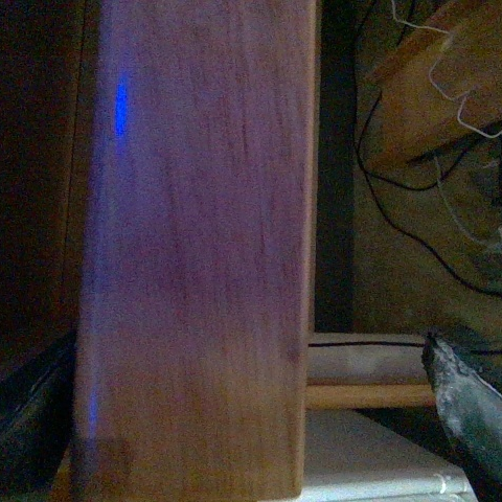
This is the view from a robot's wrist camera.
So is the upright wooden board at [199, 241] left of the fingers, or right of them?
Left

